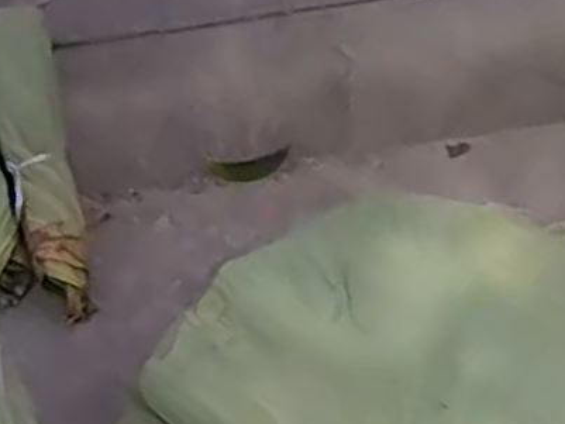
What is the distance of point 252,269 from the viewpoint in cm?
83.0

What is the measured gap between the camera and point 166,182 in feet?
3.831

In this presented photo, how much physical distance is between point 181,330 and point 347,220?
184 millimetres

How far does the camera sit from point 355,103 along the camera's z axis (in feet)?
3.879

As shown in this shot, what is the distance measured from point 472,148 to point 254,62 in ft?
0.986

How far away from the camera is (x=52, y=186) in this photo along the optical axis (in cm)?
111.0

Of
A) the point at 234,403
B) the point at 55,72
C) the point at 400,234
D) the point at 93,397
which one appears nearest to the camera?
the point at 234,403

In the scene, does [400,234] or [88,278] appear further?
[88,278]

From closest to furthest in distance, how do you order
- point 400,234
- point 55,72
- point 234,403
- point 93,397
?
point 234,403 < point 400,234 < point 93,397 < point 55,72

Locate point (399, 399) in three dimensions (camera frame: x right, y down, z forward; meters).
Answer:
(0.094, 0.151, 0.732)

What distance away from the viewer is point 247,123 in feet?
3.863

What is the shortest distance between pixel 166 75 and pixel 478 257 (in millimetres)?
499

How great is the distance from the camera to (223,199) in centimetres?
117.7

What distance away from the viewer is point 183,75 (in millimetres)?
1153

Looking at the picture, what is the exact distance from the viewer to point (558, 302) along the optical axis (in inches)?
32.01

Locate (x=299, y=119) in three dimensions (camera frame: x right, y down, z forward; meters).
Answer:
(0.021, -0.119, 1.184)

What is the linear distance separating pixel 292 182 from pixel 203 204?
0.389 feet

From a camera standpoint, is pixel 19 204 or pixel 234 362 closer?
pixel 234 362

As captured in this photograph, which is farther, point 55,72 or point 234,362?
point 55,72

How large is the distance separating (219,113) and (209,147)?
45 mm

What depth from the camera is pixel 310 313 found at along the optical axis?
78.8 centimetres

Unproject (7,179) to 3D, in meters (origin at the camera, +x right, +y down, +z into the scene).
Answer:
(-0.325, -0.038, 1.074)

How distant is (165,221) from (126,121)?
13.4 centimetres
